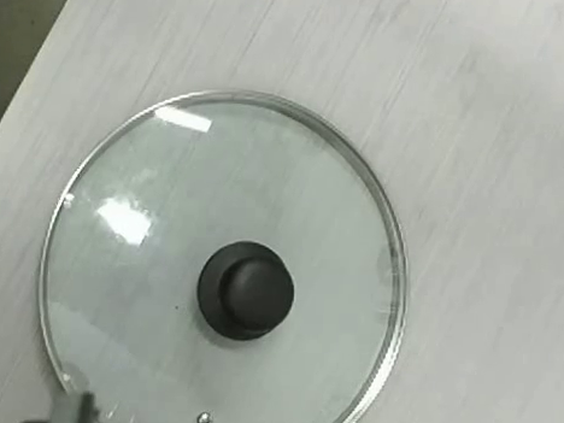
The dark knob — how wide is it in reality, in millimetres? Just the number.
Answer: 61
